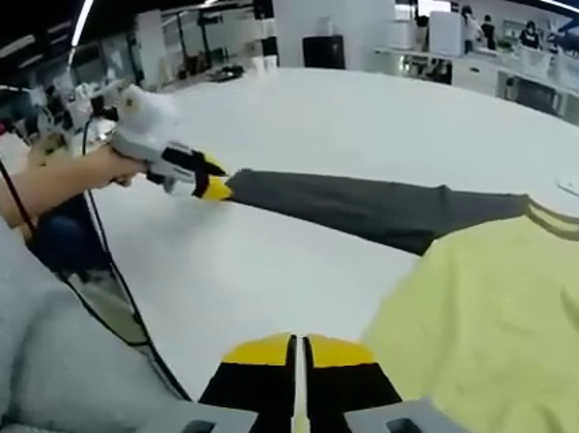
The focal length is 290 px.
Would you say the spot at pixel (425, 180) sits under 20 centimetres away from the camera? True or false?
False
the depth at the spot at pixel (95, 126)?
About 95.3 centimetres.
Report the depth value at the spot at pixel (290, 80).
That's 108.8 centimetres.
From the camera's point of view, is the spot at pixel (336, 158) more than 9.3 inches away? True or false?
True
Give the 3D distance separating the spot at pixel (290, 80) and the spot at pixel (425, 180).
88.4 centimetres
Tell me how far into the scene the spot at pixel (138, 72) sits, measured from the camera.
The camera is 447.1 centimetres from the spot at pixel (138, 72).
